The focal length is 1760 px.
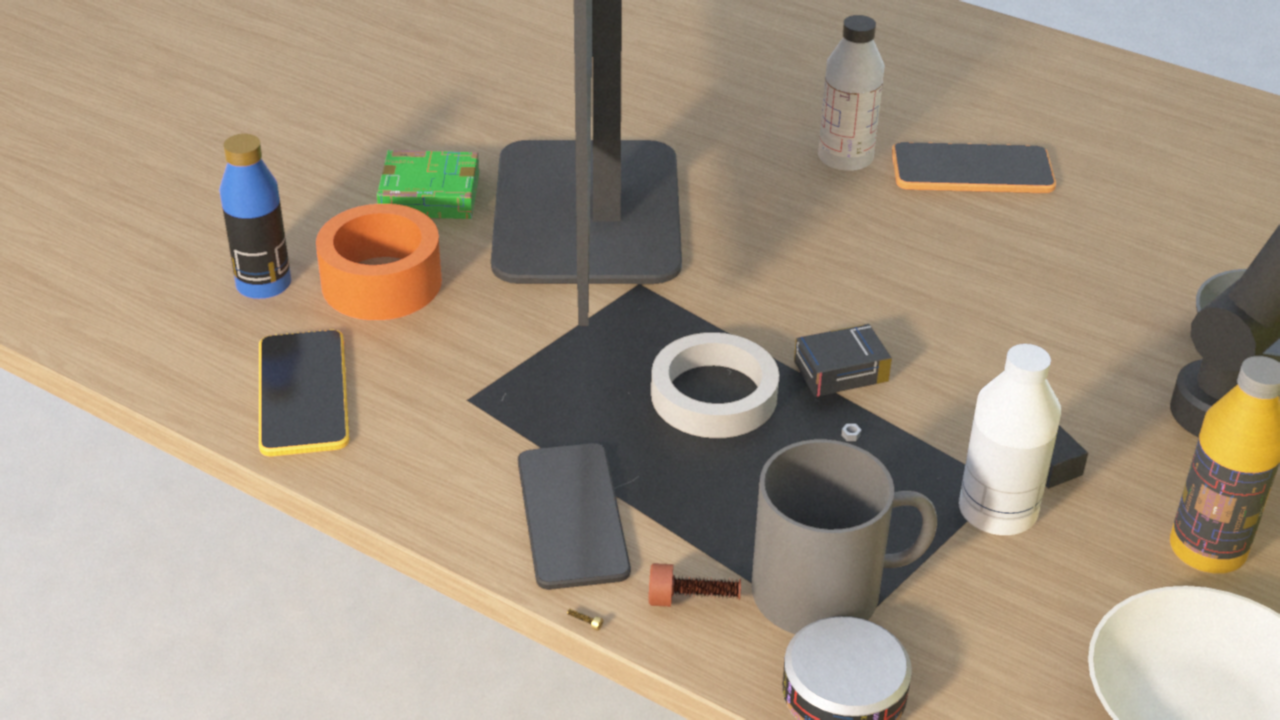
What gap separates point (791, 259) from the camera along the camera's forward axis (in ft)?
5.181

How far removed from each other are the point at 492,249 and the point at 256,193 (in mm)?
220

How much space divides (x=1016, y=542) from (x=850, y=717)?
0.780ft

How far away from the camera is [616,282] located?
60.80 inches

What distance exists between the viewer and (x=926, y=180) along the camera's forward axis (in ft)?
5.458

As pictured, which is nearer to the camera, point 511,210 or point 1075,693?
point 1075,693

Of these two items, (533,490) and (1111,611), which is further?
(533,490)

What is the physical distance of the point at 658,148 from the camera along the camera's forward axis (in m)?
1.696

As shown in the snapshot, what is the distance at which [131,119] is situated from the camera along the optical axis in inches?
68.59

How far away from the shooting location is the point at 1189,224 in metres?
1.628

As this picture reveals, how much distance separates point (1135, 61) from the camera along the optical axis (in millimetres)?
1853

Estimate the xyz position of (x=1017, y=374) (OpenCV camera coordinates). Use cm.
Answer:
(26.6, 1.0, 124.0)

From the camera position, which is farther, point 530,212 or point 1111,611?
point 530,212

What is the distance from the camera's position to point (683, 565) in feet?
4.234

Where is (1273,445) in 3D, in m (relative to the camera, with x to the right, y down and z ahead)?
(0.438, 0.059, 1.215)

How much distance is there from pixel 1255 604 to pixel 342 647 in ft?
4.108

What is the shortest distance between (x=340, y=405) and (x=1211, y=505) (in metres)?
0.669
